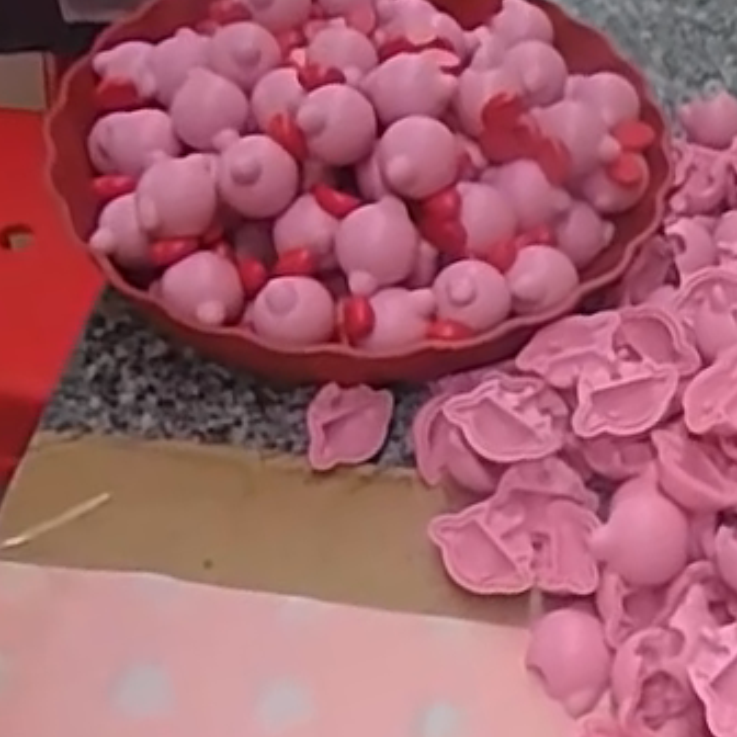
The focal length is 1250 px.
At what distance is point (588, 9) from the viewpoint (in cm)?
62.4

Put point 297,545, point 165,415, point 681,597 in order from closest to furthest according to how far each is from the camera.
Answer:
point 681,597, point 297,545, point 165,415

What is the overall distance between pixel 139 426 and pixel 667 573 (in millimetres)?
193

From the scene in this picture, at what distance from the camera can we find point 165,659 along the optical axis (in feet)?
1.273

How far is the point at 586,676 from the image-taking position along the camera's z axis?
0.382 m

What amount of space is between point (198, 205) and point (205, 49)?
0.242 feet

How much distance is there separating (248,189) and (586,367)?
130 millimetres

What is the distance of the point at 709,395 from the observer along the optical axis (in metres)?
0.391

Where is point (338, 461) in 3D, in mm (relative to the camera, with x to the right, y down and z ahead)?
(-10, 32, 439)

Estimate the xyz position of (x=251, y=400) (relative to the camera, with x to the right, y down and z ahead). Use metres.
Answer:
(-0.043, 0.011, 0.466)

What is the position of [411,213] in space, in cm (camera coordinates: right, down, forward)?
(1.5, -5.5, 44.1)

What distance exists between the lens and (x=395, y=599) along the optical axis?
0.409 metres

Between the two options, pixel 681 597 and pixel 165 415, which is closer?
pixel 681 597

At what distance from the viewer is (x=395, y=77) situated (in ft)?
1.493

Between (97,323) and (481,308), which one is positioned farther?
(97,323)

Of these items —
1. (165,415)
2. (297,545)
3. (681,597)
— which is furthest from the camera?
(165,415)

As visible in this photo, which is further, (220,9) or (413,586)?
(220,9)

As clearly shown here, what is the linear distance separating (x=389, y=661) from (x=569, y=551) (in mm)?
71

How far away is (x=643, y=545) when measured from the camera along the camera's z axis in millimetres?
384

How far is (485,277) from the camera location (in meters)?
0.434

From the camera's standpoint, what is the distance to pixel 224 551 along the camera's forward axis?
0.419 metres

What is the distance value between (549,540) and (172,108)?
215 millimetres

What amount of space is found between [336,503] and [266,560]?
3.3 centimetres
